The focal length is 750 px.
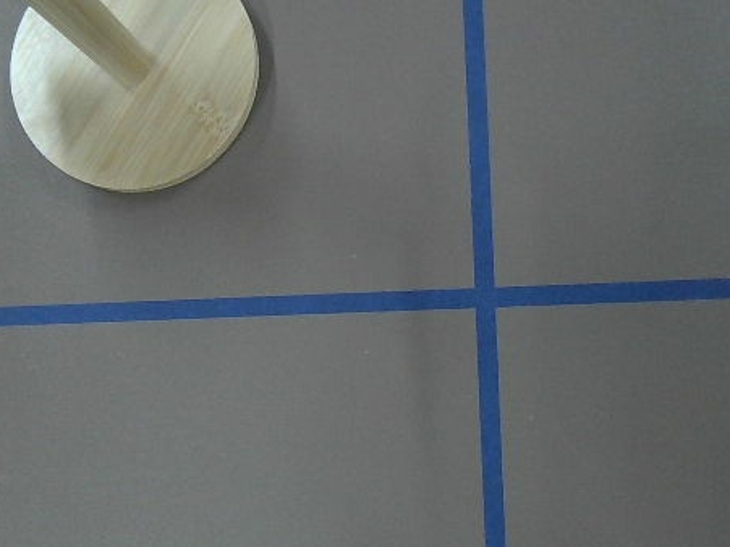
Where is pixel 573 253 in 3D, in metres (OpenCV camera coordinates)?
(0.103, -0.010, 0.373)

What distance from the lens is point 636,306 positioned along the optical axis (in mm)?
369

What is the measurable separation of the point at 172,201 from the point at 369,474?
17.2cm

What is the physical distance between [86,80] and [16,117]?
48 millimetres

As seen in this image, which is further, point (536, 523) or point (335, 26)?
point (335, 26)

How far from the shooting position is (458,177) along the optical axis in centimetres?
38.1

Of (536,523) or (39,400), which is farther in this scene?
(39,400)

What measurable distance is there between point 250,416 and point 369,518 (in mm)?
79

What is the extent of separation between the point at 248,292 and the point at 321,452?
0.089 m

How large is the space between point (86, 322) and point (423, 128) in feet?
0.655

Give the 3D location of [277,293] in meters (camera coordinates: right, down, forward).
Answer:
(-0.044, 0.010, 0.383)

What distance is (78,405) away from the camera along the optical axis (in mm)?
386

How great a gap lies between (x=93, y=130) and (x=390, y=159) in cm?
15.1

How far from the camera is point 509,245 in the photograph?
0.376 m

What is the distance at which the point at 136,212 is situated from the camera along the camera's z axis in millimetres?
392

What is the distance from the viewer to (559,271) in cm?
37.3

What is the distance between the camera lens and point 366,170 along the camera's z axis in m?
0.384

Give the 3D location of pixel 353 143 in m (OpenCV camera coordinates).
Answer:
(-0.006, -0.066, 0.386)

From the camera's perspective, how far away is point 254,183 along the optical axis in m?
0.388

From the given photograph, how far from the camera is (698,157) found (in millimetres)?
372
